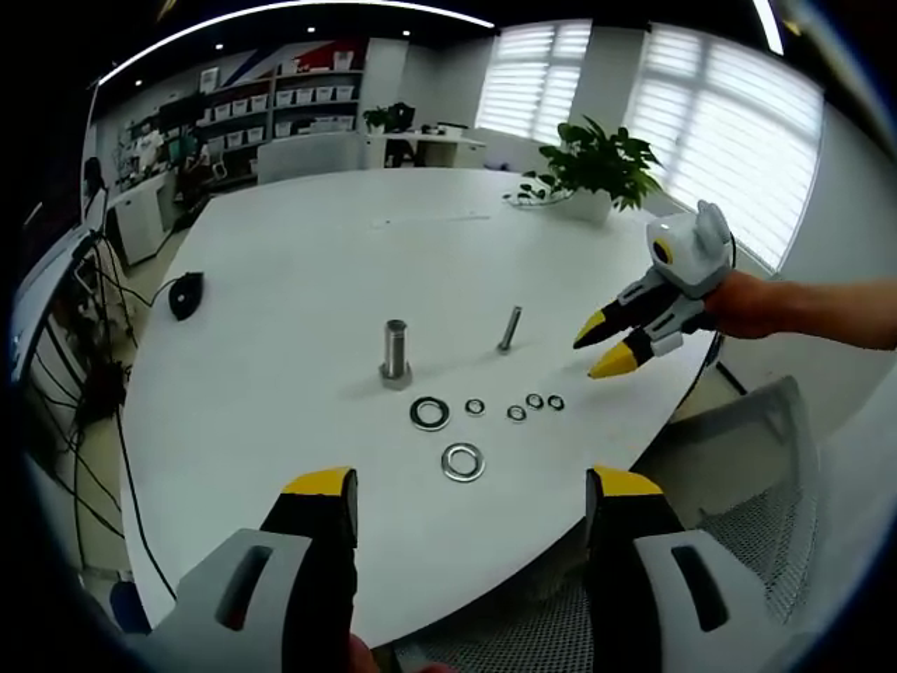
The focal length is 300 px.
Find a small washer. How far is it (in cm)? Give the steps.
Pixel: (418, 403)
Edge pixels: (409, 414), (449, 414)
Span in the image = 449 - 409 = 40 px
Physical span: about 3.6 cm
Distance = focal length * physical span / span in the image = 300 * 3.6 / 40 = 27.0 cm
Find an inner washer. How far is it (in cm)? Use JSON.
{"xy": [459, 447], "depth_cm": 24.4}
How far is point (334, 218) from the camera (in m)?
0.55
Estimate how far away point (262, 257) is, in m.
0.41
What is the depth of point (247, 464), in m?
0.19
